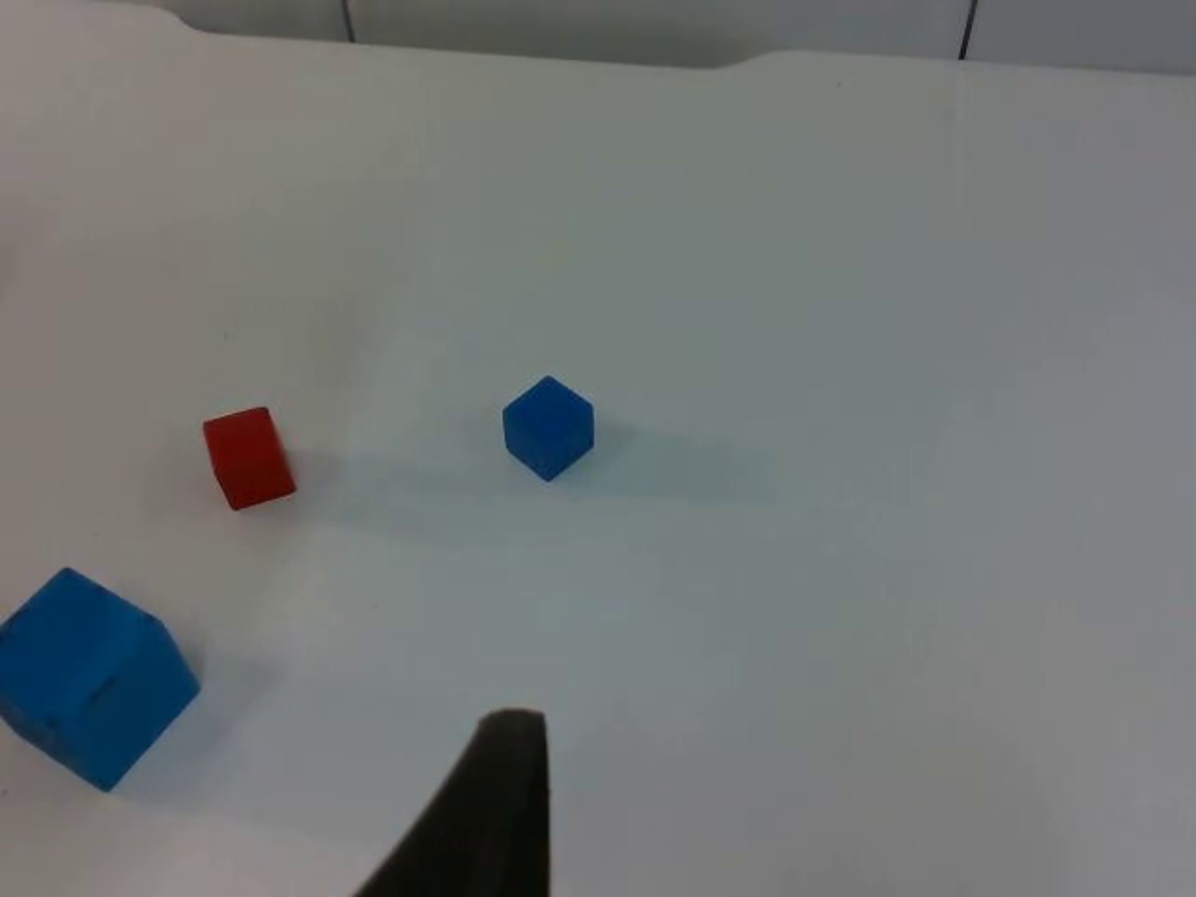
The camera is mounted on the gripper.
How wide is the small blue block at x=548, y=427 where the fingers would close on it? Answer in a sentence. For the small blue block at x=548, y=427, the width is 4.1 cm.
What's the camera's distance to the small red block at x=249, y=458? Answer in a sentence. Relative to the camera, the small red block at x=249, y=458 sits at a depth of 48.1 cm.
